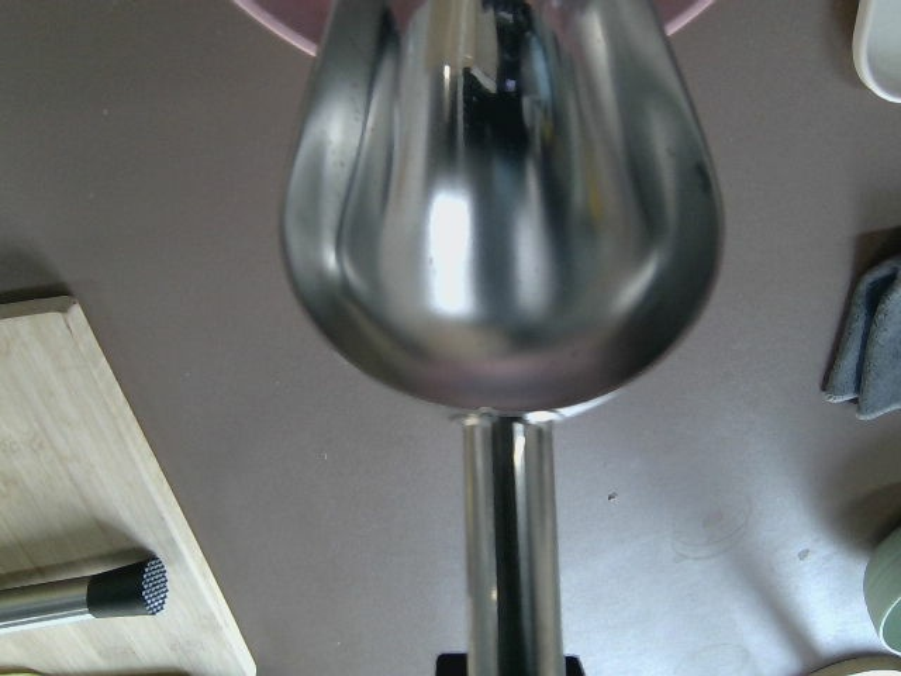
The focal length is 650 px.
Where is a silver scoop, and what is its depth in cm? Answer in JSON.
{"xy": [501, 207], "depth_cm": 12.4}
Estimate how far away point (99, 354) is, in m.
0.321
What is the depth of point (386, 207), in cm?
12.9
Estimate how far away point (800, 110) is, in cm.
30.6
